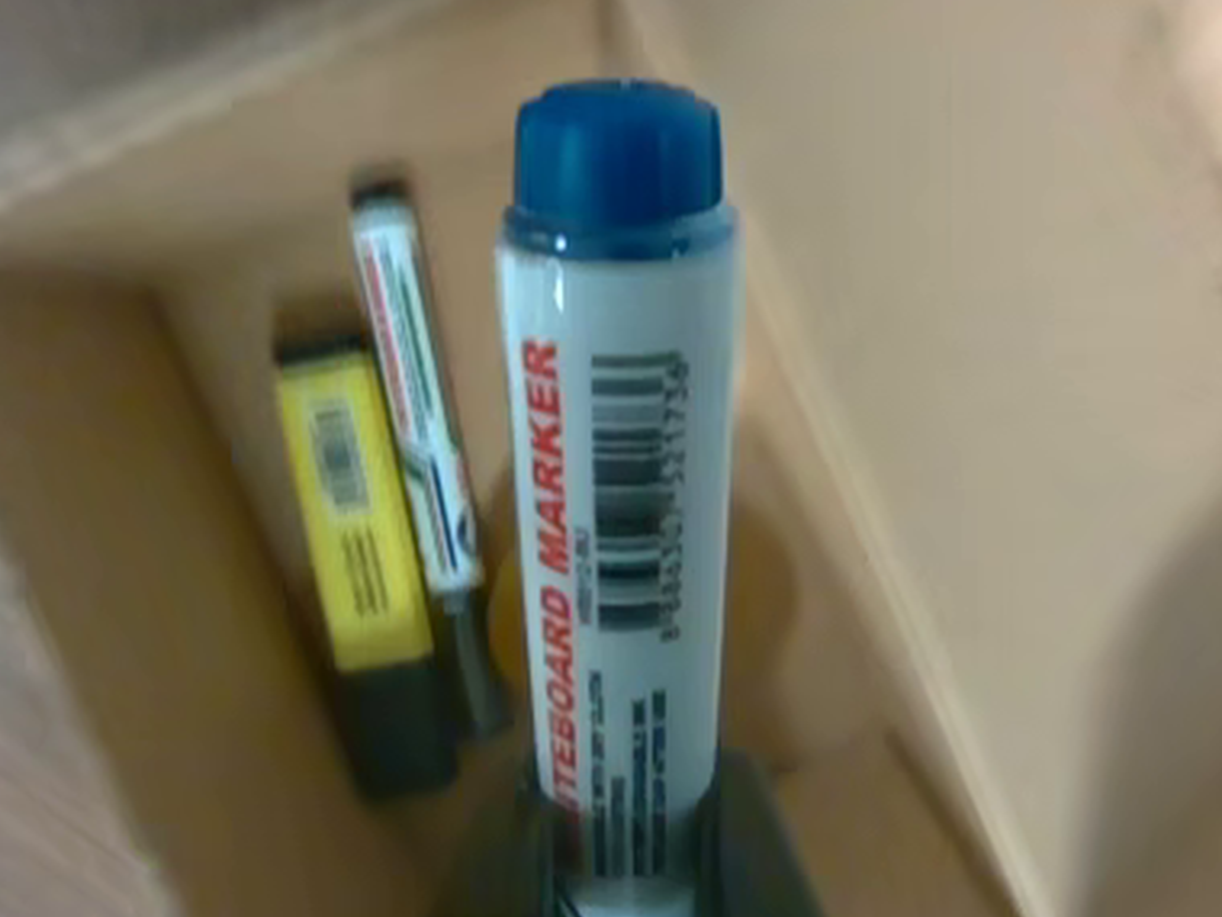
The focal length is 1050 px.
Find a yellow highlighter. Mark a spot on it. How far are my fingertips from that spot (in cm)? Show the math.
Where the fingertips would meet: pixel (631, 804), depth ≈ 9.5 cm
Yellow highlighter: pixel (397, 744), depth ≈ 25.9 cm
Forward = object depth - fingertip depth = 25.9 - 9.5 = 16.4 cm
Right of the fingertips ≈ -5.9 cm
Down from the fingertips ≈ 4.6 cm
Straight-line distance = √(forward² + right² + down²) = √(16.4² + (-5.9)² + 4.6²) = 18.0 cm
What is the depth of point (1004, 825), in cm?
17.6
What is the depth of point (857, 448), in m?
0.170
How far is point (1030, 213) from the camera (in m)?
0.195
